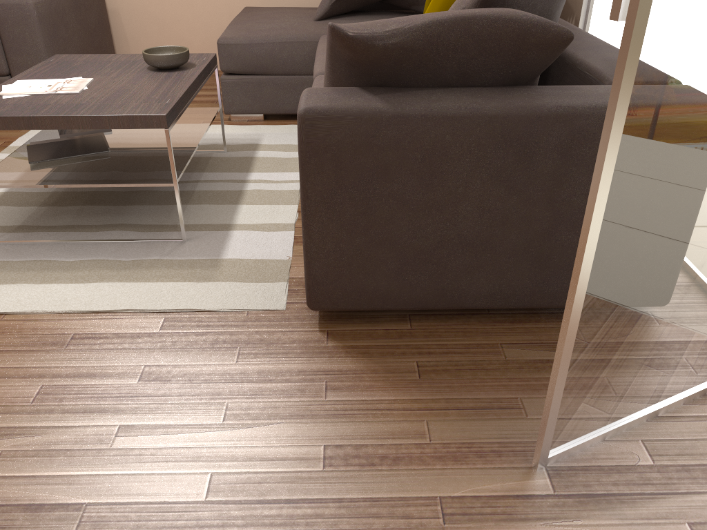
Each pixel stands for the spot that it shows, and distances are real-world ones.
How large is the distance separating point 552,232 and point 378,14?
111 inches

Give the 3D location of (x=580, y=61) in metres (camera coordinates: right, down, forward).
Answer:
(0.83, -0.74, 2.24)

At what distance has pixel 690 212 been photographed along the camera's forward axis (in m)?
1.36

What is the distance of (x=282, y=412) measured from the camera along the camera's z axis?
1753 mm

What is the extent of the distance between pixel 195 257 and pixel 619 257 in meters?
1.70

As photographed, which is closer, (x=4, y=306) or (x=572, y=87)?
(x=572, y=87)

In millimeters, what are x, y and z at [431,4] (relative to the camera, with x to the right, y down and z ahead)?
(358, -1191, 2797)

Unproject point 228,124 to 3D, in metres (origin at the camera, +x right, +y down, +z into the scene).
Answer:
(-0.82, -0.92, 4.03)

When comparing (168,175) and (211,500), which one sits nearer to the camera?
(211,500)

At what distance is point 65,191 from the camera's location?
3078mm

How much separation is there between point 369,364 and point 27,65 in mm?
3274

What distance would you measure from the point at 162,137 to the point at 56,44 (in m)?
1.64

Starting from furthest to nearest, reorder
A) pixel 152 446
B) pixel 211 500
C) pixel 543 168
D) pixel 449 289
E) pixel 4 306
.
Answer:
pixel 4 306 > pixel 449 289 > pixel 543 168 > pixel 152 446 > pixel 211 500

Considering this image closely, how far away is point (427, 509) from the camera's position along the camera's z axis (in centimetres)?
147

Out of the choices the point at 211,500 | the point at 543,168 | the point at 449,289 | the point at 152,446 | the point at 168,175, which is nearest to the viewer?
the point at 211,500

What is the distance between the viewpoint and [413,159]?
180 cm

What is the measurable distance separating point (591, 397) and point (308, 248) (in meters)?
0.93

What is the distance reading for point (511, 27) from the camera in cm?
175

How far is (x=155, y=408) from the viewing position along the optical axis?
1765 millimetres

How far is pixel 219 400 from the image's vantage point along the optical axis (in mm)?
1795

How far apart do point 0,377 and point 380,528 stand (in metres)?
1.27

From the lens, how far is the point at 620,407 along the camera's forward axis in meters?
1.63

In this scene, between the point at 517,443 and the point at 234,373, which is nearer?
the point at 517,443
